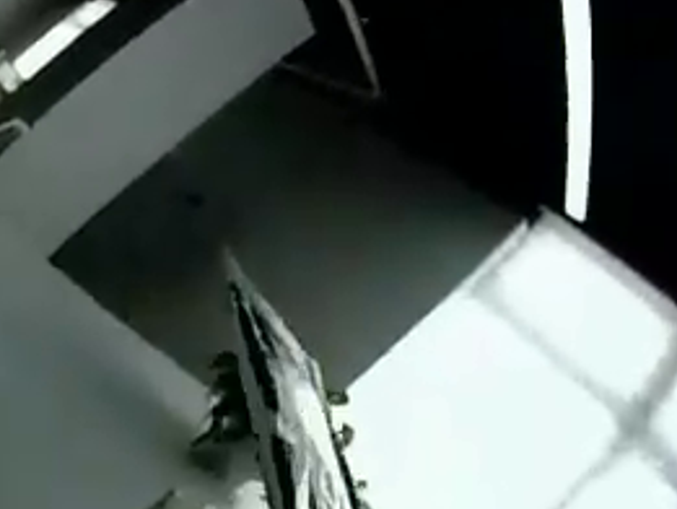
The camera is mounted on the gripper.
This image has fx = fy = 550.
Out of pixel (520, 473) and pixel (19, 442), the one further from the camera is pixel (520, 473).
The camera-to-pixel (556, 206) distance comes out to 3.10 metres.
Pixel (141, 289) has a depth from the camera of 3.38 metres.
